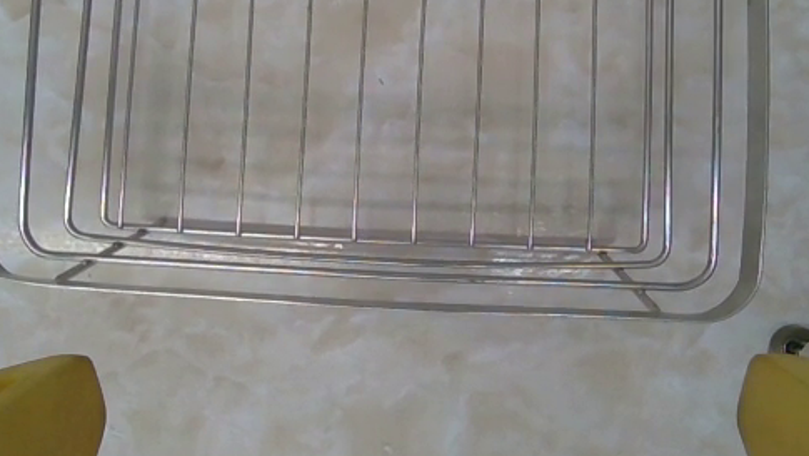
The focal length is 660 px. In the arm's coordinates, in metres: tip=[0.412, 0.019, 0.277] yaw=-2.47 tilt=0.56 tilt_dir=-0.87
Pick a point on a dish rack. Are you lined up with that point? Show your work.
Dish rack: pixel (367, 251)
Going straight down, the gripper lands at: (425, 261)
Offset right in the picture ≈ -0.031 m
Offset up in the picture ≈ 0.006 m
Picture right, in the arm's axes = (cos(yaw), sin(yaw)) = (cos(-2.47), sin(-2.47)) = (-0.783, -0.622)
Picture up, in the arm's axes = (-sin(yaw), cos(yaw)) = (0.622, -0.783)
Move = offset right · picture right + offset up · picture up = -0.031 · (-0.783, -0.622) + 0.006 · (0.622, -0.783) = (0.028, 0.015) m
New position = tip + move = (0.412, 0.019) + (0.028, 0.015) = (0.440, 0.034) m
Length of the move = √(0.028² + 0.015²) = 0.032 m
Lined up (within 0.02 m)? 0.032 ≥ 0.02, so no
